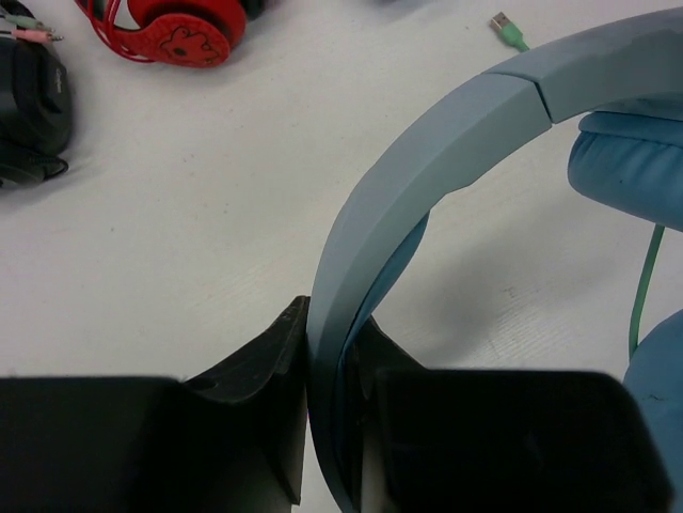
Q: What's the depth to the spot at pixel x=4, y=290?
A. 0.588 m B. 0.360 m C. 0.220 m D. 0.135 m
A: B
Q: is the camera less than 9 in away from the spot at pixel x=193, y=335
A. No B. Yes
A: A
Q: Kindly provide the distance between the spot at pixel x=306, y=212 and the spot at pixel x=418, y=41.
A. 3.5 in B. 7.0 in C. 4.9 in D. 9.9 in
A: B
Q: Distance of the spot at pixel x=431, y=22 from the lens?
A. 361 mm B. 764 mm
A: A
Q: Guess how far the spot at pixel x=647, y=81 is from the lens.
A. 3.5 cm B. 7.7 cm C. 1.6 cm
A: B
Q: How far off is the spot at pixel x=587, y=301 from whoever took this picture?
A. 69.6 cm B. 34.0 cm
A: B
